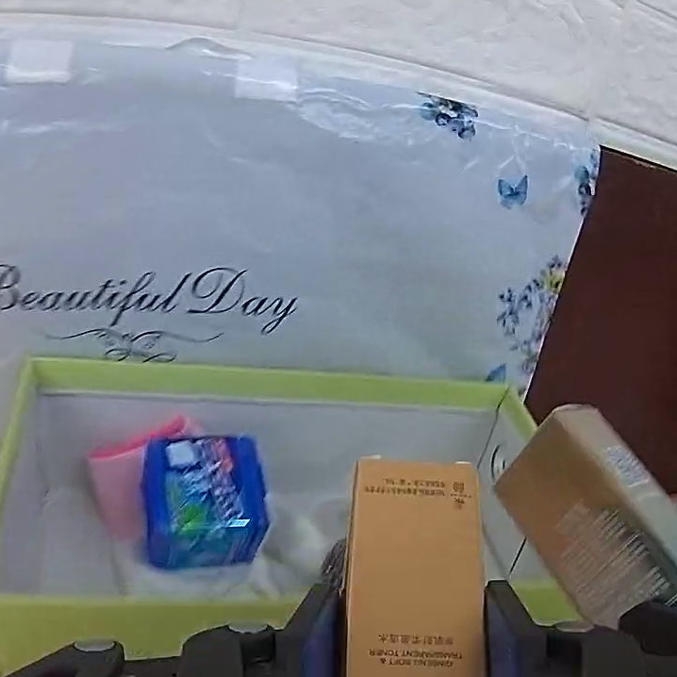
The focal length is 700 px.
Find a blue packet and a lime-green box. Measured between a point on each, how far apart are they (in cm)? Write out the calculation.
Blue packet: pixel (203, 485), depth ≈ 33.0 cm
Lime-green box: pixel (45, 573), depth ≈ 32.5 cm
Offset across the image ≈ 10.2 cm
Depth offset = 33.0 − 32.5 = 0.5 cm
Straight-line distance = √(offset across the image² + depth offset²) = √(10.2² + 0.5²) = 10.2 cm
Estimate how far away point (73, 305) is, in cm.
32.2
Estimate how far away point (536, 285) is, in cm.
39.8
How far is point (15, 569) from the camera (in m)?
0.269
